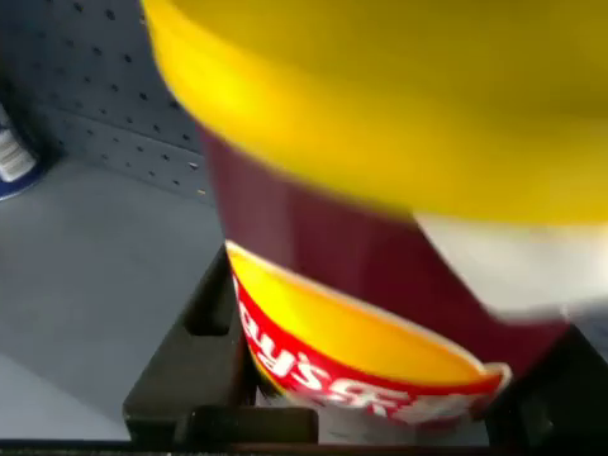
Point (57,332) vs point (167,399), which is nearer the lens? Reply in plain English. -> Point (167,399) is closer.
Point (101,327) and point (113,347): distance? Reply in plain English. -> About 1.7 cm apart.
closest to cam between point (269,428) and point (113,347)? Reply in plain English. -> Point (269,428) sits closer.
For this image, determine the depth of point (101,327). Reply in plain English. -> 24.9 cm.
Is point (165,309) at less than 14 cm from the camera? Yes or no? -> No
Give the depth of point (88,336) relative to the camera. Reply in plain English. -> 24.6 cm.
